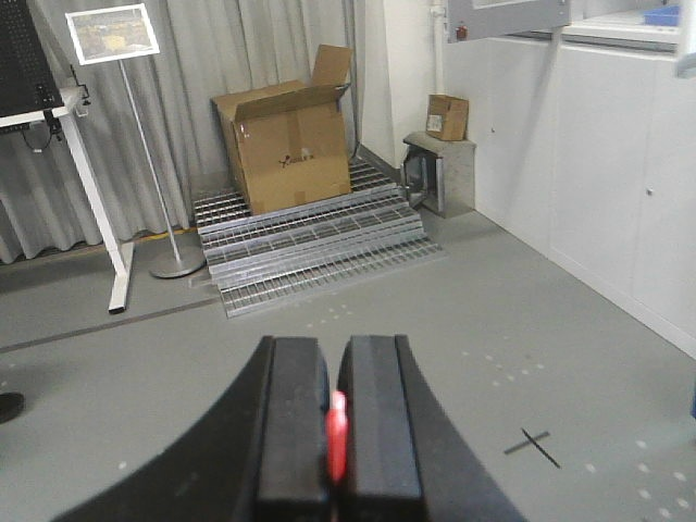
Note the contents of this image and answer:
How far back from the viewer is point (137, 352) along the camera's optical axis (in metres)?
1.964

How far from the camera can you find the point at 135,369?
1877mm

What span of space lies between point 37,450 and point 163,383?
39.1 cm

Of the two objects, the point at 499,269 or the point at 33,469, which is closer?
the point at 33,469

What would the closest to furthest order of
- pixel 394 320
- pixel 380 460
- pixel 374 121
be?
pixel 380 460 < pixel 394 320 < pixel 374 121

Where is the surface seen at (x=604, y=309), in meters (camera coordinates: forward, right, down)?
(1.870, 0.927, 0.252)

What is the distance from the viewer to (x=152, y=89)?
260.2 cm

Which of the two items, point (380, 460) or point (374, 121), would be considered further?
point (374, 121)

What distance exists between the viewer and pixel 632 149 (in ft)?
5.396

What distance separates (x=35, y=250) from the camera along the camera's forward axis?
2.761 m

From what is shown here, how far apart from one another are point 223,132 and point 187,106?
21.7cm

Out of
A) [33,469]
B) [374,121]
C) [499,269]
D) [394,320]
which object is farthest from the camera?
[374,121]

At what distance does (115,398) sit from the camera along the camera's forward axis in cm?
174.9

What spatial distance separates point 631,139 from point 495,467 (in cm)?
104.1

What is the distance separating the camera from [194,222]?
9.460ft

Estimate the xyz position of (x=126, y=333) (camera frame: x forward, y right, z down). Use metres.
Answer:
(2.087, -0.806, 0.375)

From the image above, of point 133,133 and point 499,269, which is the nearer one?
point 499,269

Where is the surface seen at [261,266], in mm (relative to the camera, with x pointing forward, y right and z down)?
(2261, -311, 129)

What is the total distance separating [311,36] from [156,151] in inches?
38.45

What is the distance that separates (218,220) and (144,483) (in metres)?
2.463

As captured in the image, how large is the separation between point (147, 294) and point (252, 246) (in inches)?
19.76

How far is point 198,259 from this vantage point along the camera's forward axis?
2551 millimetres

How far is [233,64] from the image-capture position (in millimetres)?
2749
